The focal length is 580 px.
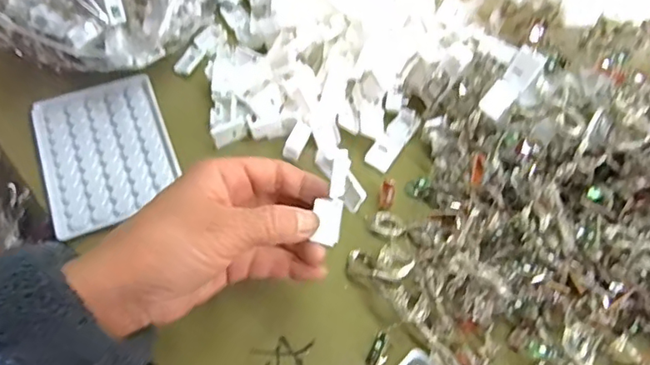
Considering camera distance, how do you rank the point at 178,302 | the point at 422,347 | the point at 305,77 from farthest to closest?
the point at 305,77
the point at 422,347
the point at 178,302

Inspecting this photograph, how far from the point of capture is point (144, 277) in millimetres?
286

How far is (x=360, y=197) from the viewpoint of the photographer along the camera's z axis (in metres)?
0.41

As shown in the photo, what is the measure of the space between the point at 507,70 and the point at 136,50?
275 mm

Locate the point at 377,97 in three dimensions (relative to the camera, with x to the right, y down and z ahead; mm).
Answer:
(42, -68, 455)

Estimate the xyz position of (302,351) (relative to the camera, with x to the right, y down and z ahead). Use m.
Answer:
(-0.015, 0.108, 0.369)

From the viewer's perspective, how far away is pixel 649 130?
370mm

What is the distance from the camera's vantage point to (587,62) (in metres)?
0.42

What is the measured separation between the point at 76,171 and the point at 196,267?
0.19 m

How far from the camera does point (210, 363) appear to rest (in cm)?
36.4

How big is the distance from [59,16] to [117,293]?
0.23 metres

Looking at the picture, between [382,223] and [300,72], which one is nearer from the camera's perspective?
[382,223]

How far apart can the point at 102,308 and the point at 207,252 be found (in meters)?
0.06

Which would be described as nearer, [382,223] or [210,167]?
[210,167]

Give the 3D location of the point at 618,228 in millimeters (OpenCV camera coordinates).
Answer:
(187, 29, 367)

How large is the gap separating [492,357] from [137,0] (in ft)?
1.18

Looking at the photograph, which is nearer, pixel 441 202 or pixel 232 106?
pixel 441 202

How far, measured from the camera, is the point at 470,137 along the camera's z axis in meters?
0.41

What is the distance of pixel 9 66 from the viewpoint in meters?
0.48

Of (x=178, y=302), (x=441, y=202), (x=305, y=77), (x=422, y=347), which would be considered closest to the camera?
(x=178, y=302)

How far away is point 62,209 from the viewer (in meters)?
0.41

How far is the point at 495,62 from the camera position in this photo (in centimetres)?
41.4

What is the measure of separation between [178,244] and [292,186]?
3.26 inches
